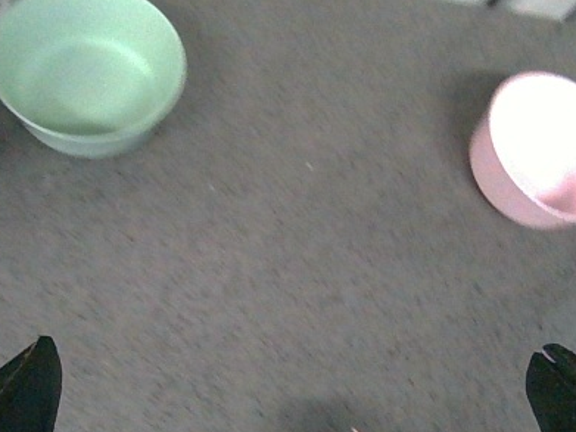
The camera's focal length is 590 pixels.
**Question:** If the hand keeps moving straight where it points, how far until the fingertips are level with the smooth pale green bowl at 84,61?
Options: 70.0 cm | 33.3 cm | 15.8 cm | 7.5 cm
**Answer:** 33.3 cm

**Question:** How much left-right adjustment before the fingers are lined up with the smooth pale green bowl at 84,61?
Options: right by 11.3 cm | left by 11.3 cm
**Answer:** left by 11.3 cm

